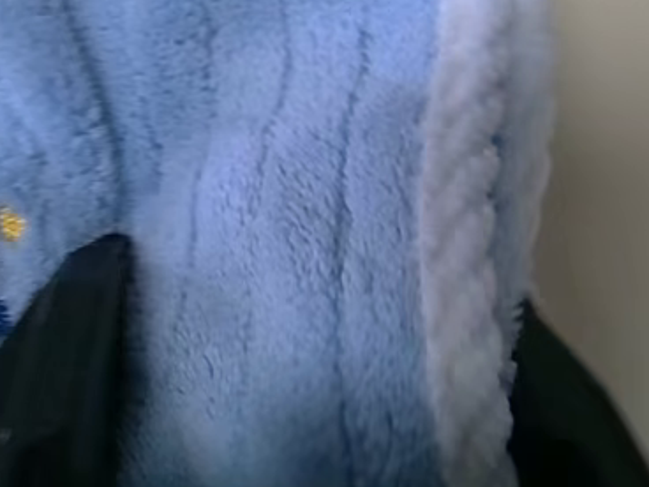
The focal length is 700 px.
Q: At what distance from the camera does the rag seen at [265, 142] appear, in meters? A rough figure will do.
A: about 0.09 m
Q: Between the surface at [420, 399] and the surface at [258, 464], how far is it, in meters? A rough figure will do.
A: about 0.02 m
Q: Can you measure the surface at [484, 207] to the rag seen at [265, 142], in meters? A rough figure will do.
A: about 0.03 m
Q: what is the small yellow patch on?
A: the blue cloth
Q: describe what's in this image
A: A close-up of a fluffy light blue cloth with a paler thick edge fills most of the view, with dark gripper fingers at the lower left and lower right and a plain beige surface on the right.
